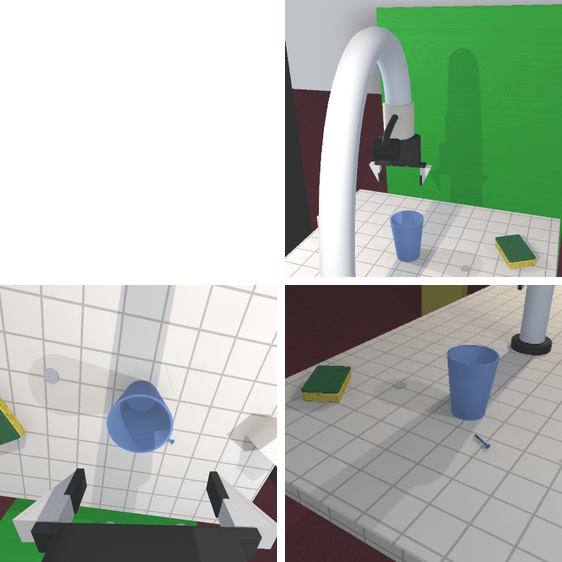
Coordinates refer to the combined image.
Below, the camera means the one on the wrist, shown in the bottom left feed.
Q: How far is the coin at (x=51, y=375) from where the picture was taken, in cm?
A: 31.3 cm
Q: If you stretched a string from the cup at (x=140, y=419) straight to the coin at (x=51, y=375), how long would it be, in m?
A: 0.155 m
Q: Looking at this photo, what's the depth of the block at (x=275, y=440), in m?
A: 0.298 m
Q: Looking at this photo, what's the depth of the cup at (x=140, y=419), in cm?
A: 31.5 cm
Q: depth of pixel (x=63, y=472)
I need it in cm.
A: 40.7 cm
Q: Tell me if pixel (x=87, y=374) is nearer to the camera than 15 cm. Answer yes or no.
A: No
